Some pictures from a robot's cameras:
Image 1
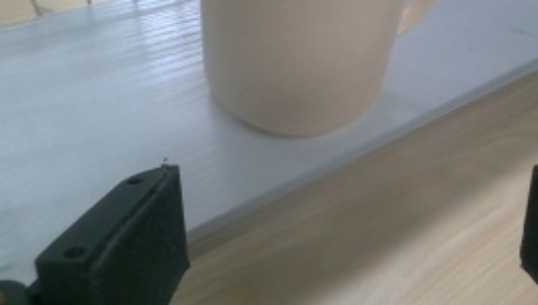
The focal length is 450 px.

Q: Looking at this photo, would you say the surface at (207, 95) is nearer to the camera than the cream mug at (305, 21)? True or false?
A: false
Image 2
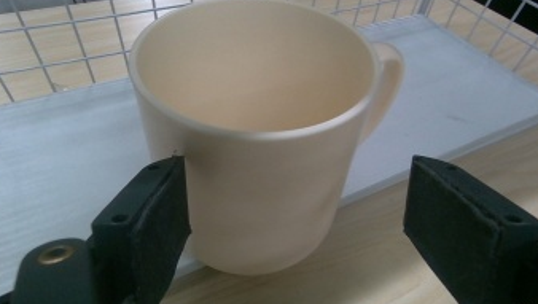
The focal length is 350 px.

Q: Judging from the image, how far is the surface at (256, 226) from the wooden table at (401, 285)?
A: 0.095 m
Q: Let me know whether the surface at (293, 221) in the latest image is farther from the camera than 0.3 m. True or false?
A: false
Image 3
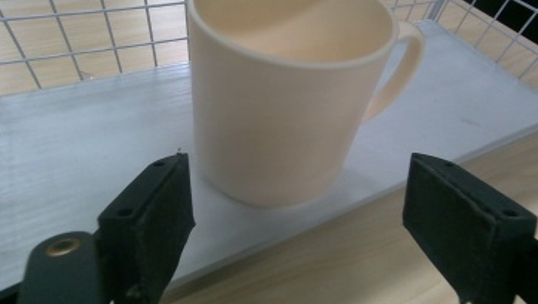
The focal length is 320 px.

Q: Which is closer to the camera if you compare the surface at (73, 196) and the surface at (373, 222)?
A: the surface at (73, 196)
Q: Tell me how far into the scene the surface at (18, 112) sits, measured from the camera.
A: 0.193 m
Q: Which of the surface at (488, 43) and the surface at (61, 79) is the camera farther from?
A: the surface at (488, 43)
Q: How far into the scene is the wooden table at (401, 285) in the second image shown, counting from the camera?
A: 0.176 m
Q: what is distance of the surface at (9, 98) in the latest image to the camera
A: 0.199 m
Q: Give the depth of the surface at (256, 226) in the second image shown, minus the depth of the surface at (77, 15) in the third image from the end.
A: -0.118 m
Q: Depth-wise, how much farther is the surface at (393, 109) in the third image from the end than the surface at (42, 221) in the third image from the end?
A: 0.046 m
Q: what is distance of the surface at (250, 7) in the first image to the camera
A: 0.156 m
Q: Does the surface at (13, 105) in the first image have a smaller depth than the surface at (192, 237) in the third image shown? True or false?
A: false
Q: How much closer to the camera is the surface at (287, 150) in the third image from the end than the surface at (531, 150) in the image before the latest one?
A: 0.056 m
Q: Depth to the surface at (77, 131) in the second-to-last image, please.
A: 0.208 m
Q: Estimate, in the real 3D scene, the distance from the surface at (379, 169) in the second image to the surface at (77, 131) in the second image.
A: 0.184 m
